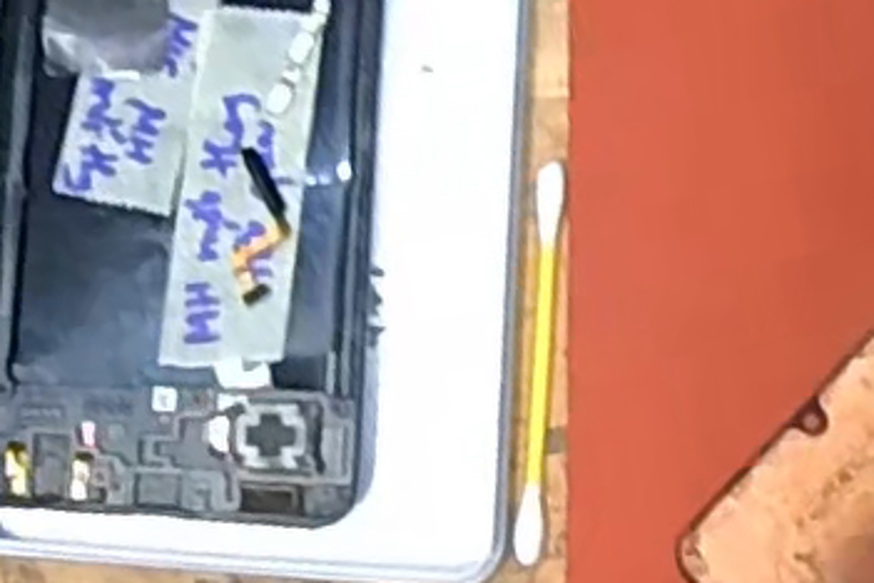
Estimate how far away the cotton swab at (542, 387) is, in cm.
26.2
